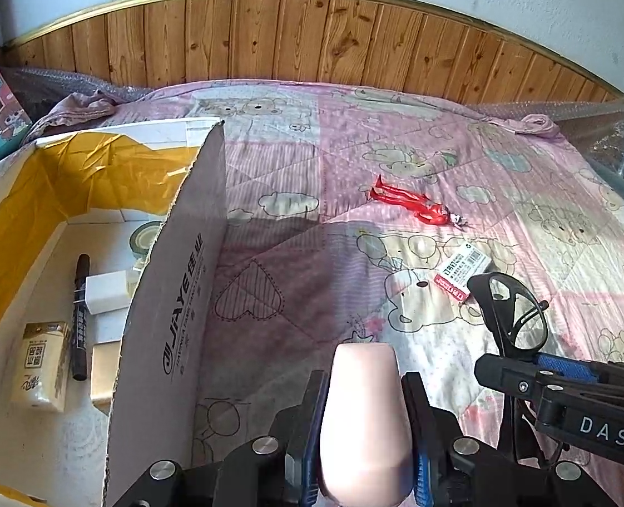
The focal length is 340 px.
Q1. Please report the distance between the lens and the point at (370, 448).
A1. about 2.7 inches

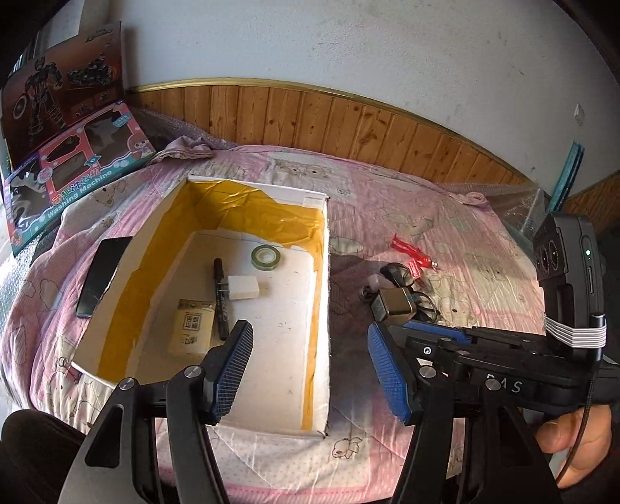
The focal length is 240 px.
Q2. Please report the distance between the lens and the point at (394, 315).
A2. about 12.4 inches

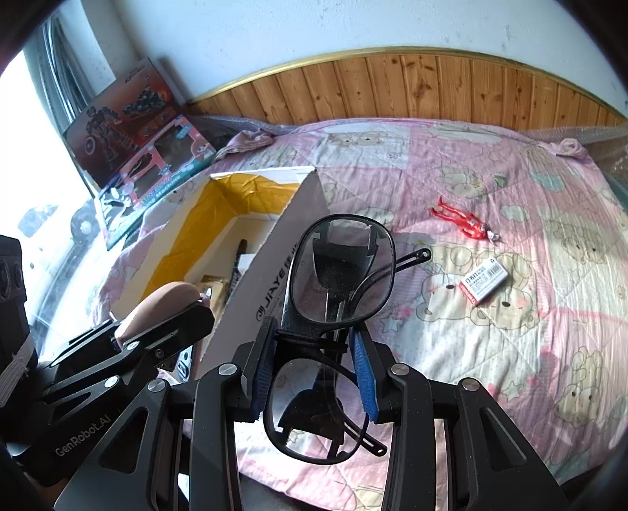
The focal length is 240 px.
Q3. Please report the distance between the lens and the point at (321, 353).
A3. about 4.3 inches

